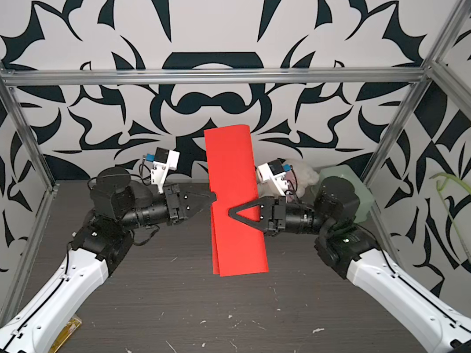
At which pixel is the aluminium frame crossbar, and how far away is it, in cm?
(415, 75), 94.8 cm
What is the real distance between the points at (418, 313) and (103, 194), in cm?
49.4
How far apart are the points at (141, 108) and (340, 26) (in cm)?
58.9
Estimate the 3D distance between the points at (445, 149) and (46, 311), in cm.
101.3
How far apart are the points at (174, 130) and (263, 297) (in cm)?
59.4
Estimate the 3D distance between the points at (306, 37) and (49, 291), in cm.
86.3
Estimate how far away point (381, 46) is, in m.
0.899
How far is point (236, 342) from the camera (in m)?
0.868
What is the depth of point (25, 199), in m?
1.120
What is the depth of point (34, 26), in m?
0.843
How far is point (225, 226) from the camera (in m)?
0.640
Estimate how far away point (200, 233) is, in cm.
64.4
